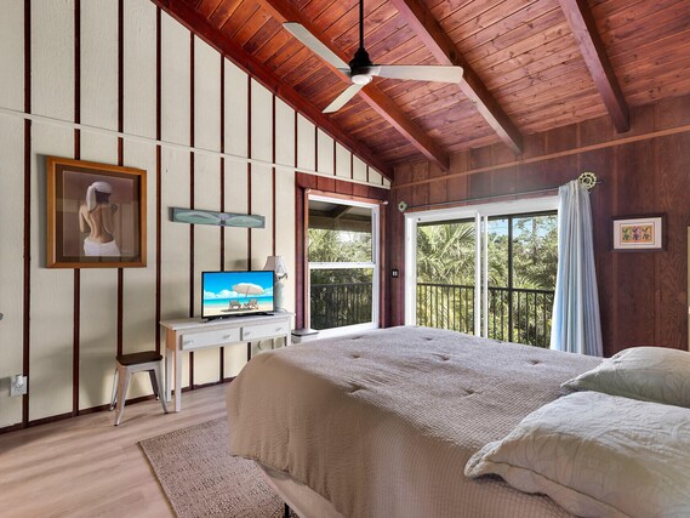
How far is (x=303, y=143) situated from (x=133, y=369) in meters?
2.97

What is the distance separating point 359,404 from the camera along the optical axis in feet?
4.61

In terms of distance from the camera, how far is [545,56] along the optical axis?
3.06 m

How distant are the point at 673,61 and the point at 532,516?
3511 mm

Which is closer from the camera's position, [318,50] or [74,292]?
[318,50]

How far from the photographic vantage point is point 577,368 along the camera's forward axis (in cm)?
180

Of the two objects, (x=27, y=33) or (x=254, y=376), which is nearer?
(x=254, y=376)

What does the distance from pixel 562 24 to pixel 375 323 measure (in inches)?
151

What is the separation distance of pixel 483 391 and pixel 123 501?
1.97 metres

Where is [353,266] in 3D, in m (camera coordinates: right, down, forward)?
(0.12, 0.10, 5.07)

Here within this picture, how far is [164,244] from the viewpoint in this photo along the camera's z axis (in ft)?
11.7

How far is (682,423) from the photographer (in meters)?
0.92

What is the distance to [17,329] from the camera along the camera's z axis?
289 cm

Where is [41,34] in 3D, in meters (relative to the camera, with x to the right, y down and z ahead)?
(-2.36, -1.75, 2.97)

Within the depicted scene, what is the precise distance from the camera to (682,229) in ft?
9.90

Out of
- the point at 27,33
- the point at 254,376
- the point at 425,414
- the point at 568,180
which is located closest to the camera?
the point at 425,414

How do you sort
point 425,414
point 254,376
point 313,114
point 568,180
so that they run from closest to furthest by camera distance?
point 425,414 → point 254,376 → point 568,180 → point 313,114

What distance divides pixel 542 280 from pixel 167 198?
162 inches

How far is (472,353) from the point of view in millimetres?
2079

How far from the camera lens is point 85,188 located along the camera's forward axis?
3.18 metres

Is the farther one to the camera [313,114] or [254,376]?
[313,114]

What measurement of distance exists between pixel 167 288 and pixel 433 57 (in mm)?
3253

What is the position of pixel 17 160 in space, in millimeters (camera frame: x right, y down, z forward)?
(-2476, -744, 2889)
